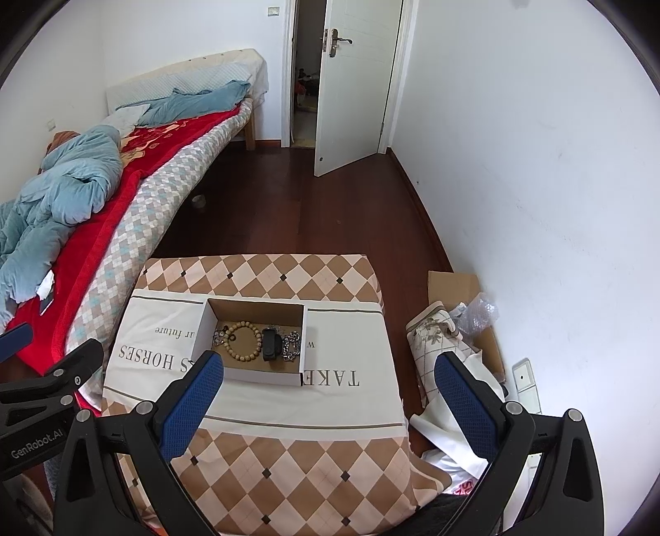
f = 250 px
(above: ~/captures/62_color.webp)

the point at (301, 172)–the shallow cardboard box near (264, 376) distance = 1656 mm.
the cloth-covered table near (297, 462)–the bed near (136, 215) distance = 801 mm.
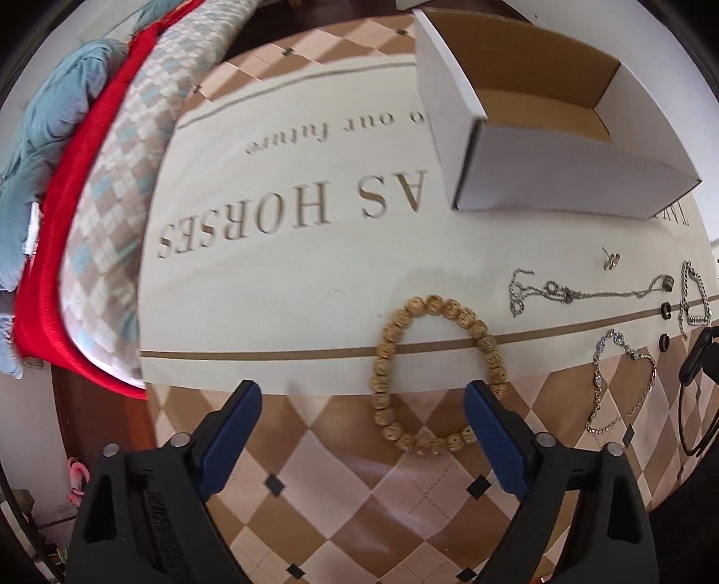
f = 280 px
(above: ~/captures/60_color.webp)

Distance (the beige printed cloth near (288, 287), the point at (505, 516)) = 191 mm.
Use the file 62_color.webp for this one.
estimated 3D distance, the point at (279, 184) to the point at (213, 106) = 760 mm.
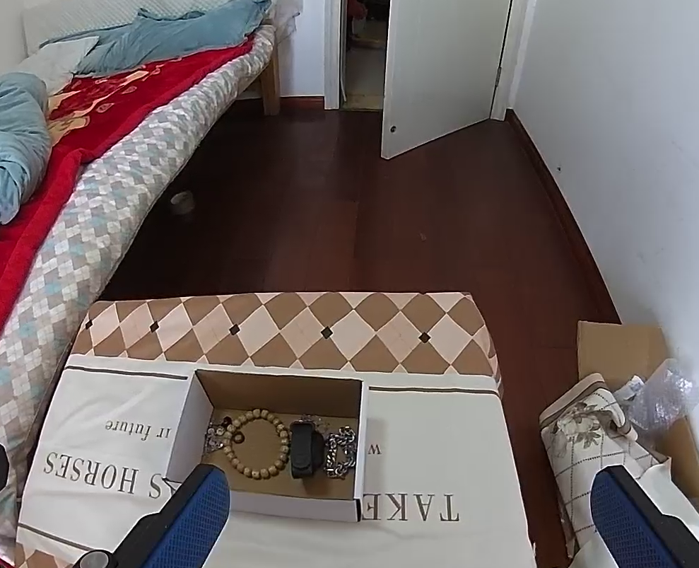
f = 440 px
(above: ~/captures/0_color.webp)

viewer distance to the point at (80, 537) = 345 mm.
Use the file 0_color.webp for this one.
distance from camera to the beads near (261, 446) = 428 mm.
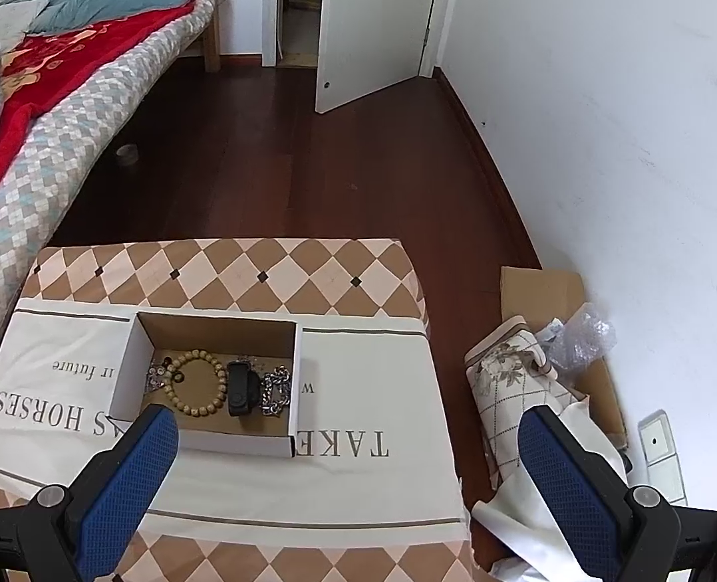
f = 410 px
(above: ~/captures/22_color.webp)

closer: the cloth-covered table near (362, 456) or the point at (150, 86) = The cloth-covered table near (362, 456).
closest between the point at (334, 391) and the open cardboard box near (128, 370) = The open cardboard box near (128, 370).
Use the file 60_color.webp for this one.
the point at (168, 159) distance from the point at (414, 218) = 240 mm.
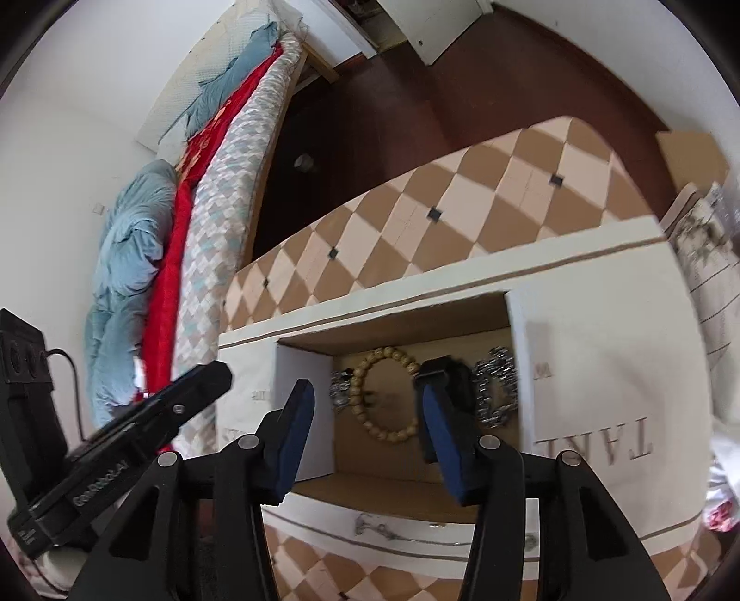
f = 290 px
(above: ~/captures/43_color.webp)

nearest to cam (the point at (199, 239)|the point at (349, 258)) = The point at (349, 258).
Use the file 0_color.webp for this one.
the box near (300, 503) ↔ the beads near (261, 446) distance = 110 mm.
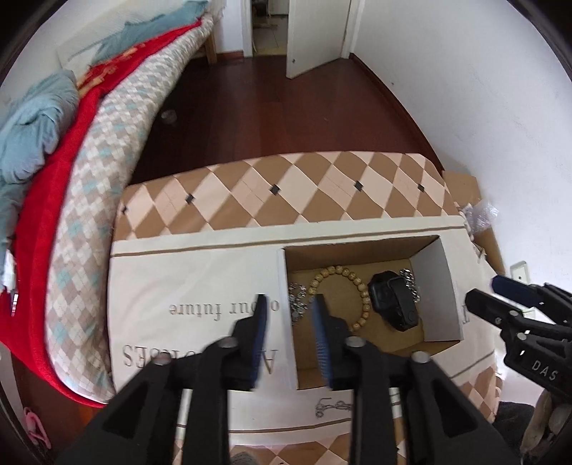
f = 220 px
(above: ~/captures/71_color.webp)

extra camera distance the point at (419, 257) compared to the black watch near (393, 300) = 40 mm.
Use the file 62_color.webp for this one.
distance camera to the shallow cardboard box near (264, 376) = 359 mm.
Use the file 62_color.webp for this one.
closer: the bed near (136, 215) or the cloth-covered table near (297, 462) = The cloth-covered table.
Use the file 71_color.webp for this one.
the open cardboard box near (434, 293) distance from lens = 208 mm.
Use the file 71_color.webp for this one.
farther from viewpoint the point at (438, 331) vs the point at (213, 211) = The point at (213, 211).
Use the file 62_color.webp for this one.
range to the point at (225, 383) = 385 mm.
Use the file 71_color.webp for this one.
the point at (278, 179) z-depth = 298 mm.
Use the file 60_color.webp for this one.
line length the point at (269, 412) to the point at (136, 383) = 257 mm.
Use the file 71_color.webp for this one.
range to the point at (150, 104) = 430 mm.
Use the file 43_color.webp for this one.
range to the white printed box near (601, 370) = 143 mm.
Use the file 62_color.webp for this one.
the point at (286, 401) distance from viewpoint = 379 mm.
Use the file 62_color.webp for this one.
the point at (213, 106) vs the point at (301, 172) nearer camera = The point at (213, 106).
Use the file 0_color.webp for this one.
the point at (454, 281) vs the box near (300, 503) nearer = The box near (300, 503).
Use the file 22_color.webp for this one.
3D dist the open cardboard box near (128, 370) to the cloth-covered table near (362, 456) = 254 mm.
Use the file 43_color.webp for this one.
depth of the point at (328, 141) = 1210 mm.
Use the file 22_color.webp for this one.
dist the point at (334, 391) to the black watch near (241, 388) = 108 mm.
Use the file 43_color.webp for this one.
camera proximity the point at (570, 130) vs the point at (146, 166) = The point at (570, 130).
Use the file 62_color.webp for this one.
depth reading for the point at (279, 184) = 1605 mm.
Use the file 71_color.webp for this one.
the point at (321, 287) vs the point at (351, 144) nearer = The point at (321, 287).
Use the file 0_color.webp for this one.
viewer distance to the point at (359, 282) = 1247 mm.
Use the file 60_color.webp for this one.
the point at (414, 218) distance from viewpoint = 145 mm.
